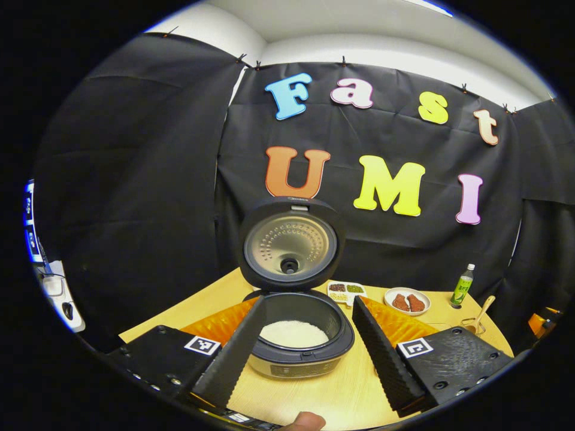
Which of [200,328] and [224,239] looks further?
[224,239]

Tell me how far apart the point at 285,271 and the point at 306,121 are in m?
0.844

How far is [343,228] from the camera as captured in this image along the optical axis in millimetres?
351

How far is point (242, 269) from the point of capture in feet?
1.283

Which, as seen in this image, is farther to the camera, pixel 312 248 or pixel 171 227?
pixel 171 227

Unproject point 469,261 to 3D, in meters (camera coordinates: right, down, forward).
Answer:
(0.985, 0.299, 0.660)

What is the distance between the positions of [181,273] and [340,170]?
3.314 feet

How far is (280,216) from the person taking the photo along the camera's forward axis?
1.095 feet

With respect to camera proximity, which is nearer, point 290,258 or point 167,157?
point 290,258

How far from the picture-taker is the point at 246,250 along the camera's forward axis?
37.2 centimetres

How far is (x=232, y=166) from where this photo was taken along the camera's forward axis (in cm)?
95.0

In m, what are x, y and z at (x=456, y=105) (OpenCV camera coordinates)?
(0.931, -0.752, 0.580)

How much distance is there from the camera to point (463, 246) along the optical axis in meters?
0.678

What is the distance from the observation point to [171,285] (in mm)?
801

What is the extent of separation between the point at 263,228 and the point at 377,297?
59.4 centimetres

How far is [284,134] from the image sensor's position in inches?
35.86

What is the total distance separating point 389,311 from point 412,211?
86.9 cm

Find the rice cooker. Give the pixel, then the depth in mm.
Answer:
(296, 299), 392 mm
